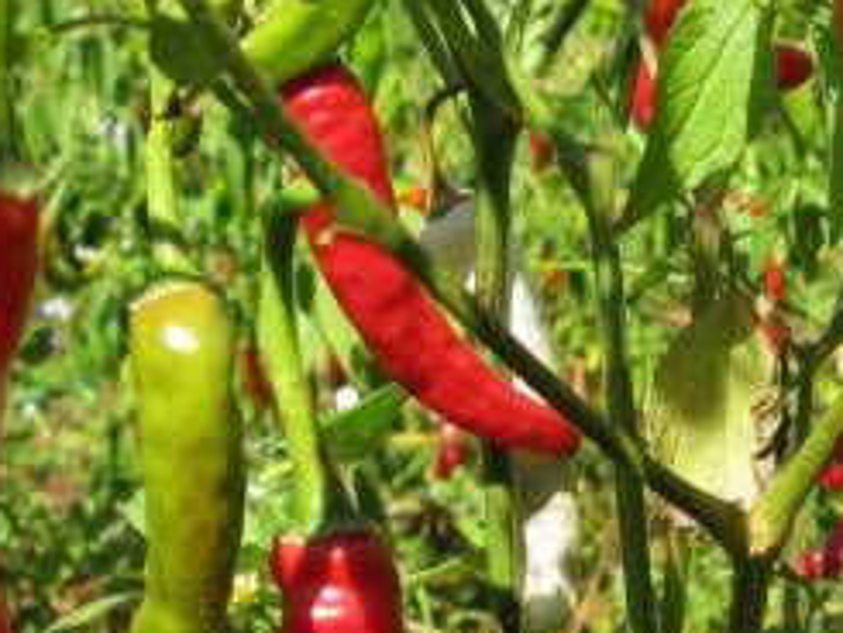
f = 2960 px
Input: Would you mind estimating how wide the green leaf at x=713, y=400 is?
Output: Just about 1.9 cm.
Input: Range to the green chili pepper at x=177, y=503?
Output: It's about 42.7 cm away.
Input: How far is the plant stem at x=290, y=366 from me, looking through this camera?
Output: Looks like 45.5 cm.
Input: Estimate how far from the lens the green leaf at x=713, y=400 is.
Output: It's roughly 52.7 cm from the lens.
